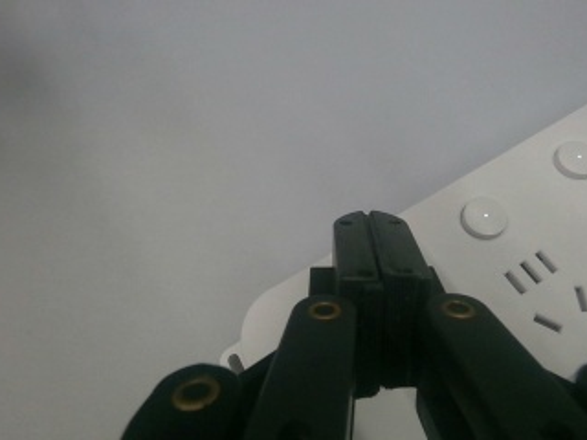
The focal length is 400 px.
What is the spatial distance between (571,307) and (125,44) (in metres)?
0.258

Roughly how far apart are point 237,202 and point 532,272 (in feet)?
0.398

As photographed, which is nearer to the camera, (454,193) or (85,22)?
(454,193)

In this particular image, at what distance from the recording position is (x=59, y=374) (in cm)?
15.8

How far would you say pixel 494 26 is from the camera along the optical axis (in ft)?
0.708

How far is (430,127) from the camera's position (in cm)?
19.0

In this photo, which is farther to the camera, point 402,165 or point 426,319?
point 402,165

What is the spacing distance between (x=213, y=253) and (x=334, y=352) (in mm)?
120

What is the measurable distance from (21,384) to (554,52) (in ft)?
0.950

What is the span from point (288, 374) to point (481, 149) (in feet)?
0.533

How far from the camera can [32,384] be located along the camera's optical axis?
157 millimetres

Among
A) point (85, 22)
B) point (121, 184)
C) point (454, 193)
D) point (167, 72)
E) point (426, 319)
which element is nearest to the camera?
point (426, 319)

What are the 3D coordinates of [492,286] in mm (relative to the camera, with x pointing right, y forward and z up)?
(62, 120, -21)

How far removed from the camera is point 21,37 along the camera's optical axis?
0.838 ft

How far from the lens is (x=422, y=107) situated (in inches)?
7.70

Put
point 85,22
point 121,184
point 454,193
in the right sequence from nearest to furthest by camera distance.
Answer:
point 454,193 < point 121,184 < point 85,22

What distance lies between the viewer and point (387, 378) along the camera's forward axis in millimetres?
74

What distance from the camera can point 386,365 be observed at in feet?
0.242

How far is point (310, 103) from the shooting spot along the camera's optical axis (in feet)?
0.673

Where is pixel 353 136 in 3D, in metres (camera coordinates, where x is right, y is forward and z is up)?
(0.029, 0.192, 0.041)

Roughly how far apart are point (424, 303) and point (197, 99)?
181 millimetres

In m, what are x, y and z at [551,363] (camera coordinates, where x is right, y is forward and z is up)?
(0.073, 0.107, -0.041)
